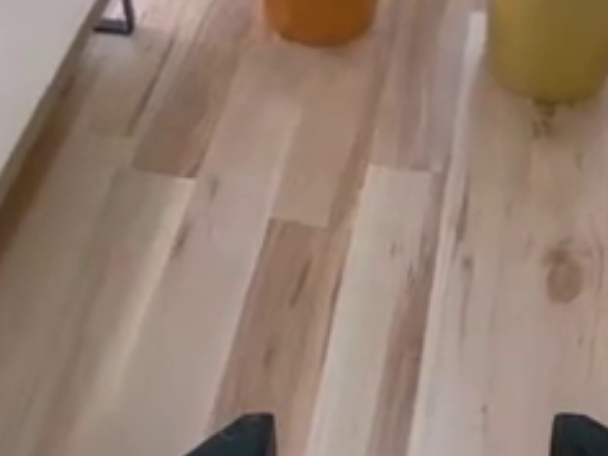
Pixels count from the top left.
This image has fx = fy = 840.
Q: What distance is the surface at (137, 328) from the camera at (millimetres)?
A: 397 millimetres
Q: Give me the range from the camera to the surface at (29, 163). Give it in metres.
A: 0.465 metres
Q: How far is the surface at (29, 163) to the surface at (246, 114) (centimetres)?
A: 12.2 centimetres
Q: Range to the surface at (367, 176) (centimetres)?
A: 46.0 centimetres
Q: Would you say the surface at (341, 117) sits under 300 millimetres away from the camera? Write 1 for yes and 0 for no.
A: 0
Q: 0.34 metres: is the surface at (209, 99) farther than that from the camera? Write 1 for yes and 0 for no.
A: 1
